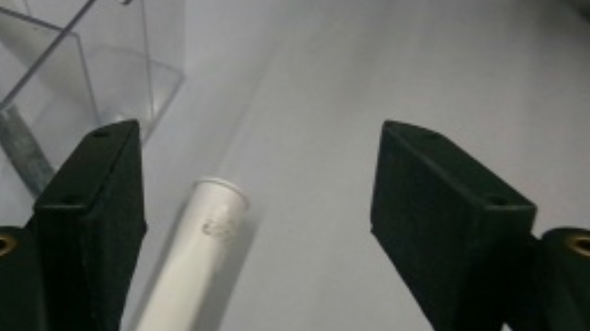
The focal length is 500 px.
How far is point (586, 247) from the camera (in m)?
0.071
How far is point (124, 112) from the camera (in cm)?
21.0
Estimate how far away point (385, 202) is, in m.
0.099
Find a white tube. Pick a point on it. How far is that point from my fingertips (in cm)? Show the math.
Where the fingertips would meet: at (268, 189), depth ≈ 11.2 cm
White tube: at (218, 204), depth ≈ 20.5 cm
Forward = object depth - fingertip depth = 20.5 - 11.2 = 9.3 cm
Right of the fingertips ≈ -1.2 cm
Down from the fingertips ≈ 0.8 cm
Straight-line distance = √(forward² + right² + down²) = √(9.3² + (-1.2)² + 0.8²) = 9.4 cm
